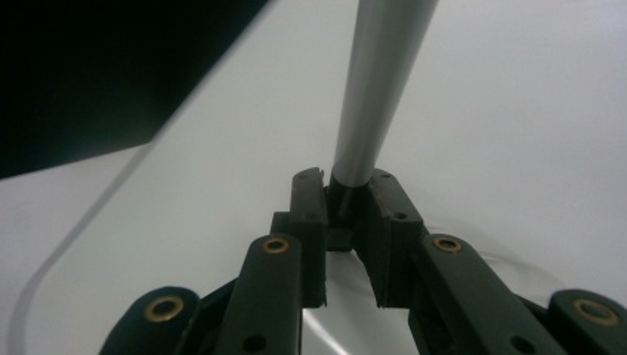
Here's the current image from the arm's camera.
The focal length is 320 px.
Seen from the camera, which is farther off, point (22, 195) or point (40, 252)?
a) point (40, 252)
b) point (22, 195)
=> b
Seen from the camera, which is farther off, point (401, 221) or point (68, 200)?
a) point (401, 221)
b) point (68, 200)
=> b
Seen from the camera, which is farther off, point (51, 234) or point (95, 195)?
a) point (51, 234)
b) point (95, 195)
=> b
